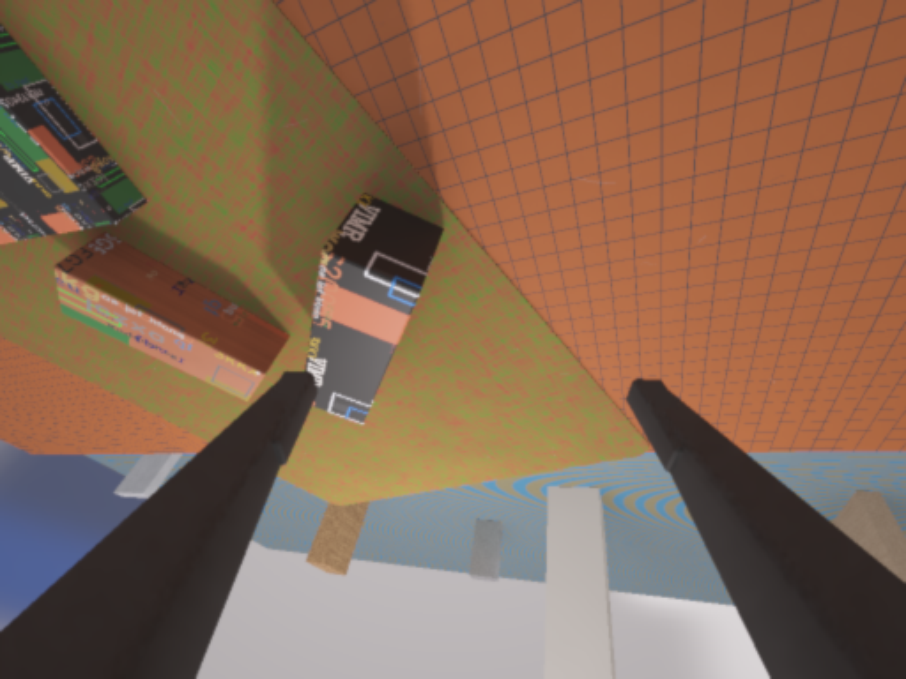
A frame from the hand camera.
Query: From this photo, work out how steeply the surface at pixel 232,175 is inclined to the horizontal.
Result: Around 0 degrees.
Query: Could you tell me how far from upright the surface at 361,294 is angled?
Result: Around 90 degrees.
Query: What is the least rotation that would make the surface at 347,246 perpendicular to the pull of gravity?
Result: Around 90 degrees.
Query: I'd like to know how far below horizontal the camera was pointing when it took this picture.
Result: Around 42 degrees.
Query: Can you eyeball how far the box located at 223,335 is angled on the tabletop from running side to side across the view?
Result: Around 37 degrees.
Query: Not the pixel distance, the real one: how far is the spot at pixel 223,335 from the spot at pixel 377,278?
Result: Around 13.9 cm.
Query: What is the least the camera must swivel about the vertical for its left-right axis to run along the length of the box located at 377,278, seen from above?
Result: Around 69 degrees.
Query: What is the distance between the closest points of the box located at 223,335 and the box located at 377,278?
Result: Around 2.7 cm.
